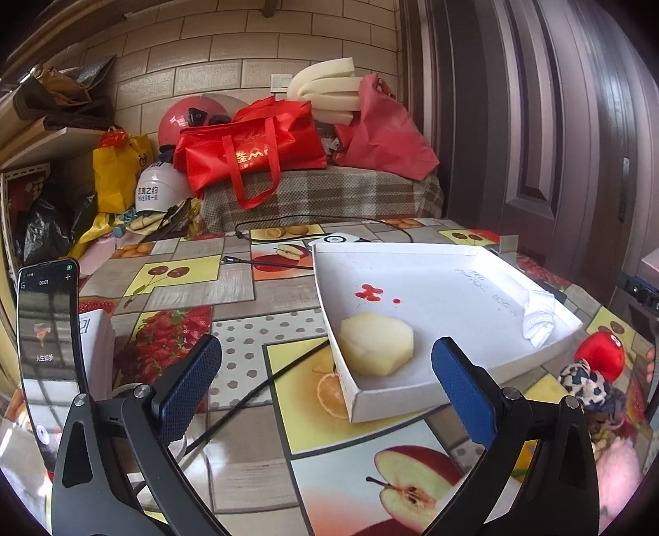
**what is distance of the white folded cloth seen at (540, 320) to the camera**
About 21.3 centimeters.

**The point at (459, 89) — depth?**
About 61.2 centimeters.

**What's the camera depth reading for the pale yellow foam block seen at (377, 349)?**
About 19.3 centimeters.

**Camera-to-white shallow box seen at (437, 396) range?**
About 15.5 centimeters.

